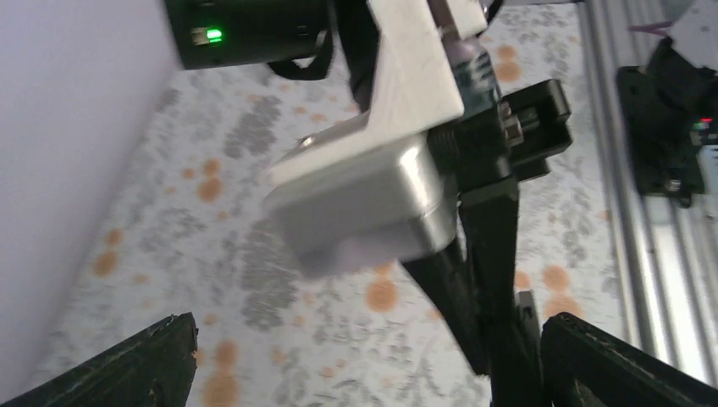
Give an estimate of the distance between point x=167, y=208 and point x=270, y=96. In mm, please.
Roughly 243mm
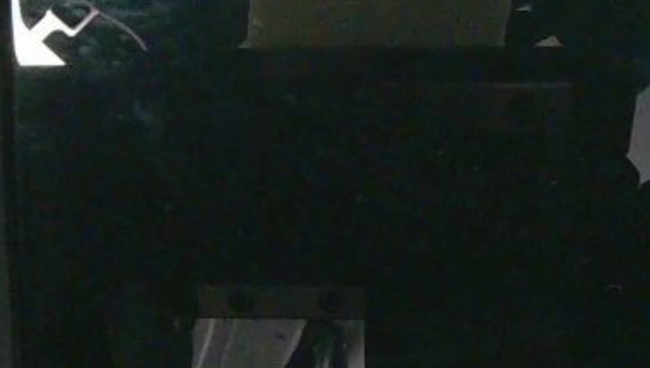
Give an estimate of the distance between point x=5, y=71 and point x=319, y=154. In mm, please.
Roughly 32mm
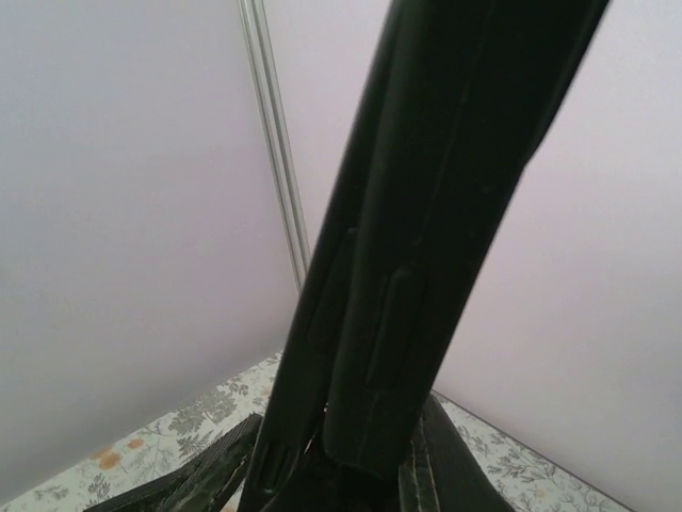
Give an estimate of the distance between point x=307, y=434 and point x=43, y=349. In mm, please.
Roughly 761mm
